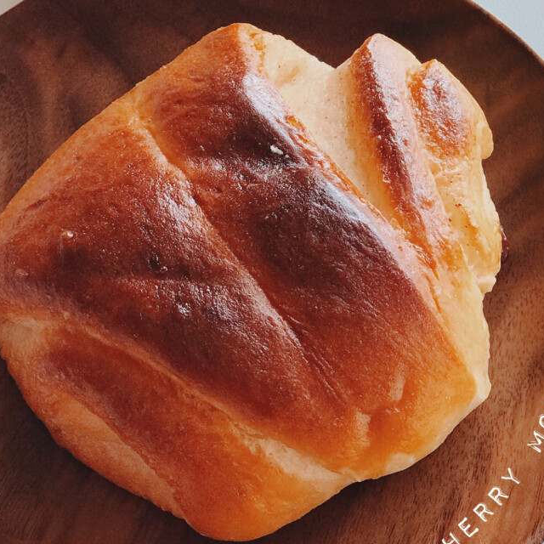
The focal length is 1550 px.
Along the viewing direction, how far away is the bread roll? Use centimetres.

approximately 34.2 centimeters

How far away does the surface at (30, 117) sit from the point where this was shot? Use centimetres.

approximately 39.3 centimeters

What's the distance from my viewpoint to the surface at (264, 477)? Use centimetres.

approximately 34.3 centimeters

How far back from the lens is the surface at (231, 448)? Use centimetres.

approximately 34.2 centimeters

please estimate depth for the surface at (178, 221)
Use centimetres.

approximately 34.4 centimeters

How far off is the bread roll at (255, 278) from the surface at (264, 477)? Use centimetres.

approximately 4.4 centimeters

